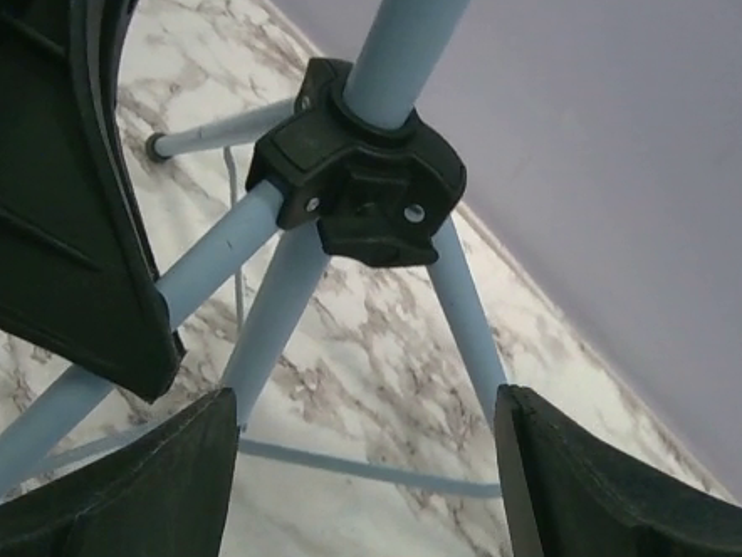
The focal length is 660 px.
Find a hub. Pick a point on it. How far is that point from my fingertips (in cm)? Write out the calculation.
Where the fingertips would meet: pixel (368, 405), depth ≈ 14.9 cm
Hub: pixel (365, 187), depth ≈ 17.6 cm
Ahead = object depth − fingertip depth = 17.6 − 14.9 = 2.7 cm
Right of the fingertips ≈ -0.2 cm
Down from the fingertips ≈ -5.5 cm
Straight-line distance = √(ahead² + right² + down²) = √(2.7² + (-0.2)² + (-5.5)²) = 6.1 cm
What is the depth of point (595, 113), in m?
0.491
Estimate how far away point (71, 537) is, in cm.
7.4
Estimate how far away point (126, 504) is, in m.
0.088
